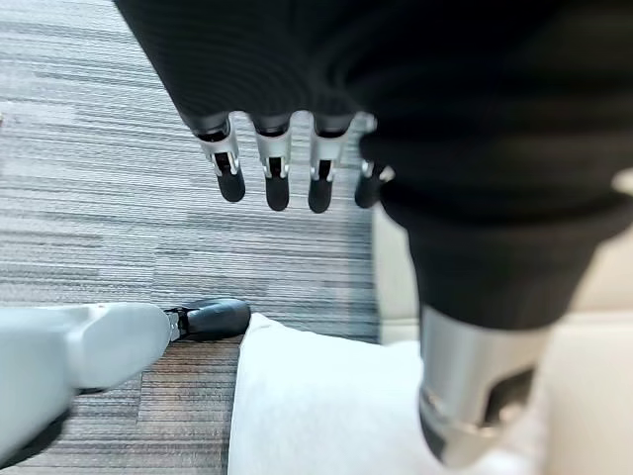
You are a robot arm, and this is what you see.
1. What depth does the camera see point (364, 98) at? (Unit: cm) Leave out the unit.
6.1
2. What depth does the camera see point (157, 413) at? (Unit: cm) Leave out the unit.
51.0
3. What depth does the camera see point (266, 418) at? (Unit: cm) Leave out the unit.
33.1
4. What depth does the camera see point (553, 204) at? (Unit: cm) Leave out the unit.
5.2
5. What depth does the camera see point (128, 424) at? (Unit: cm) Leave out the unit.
49.9
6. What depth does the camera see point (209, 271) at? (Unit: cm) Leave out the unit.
58.0
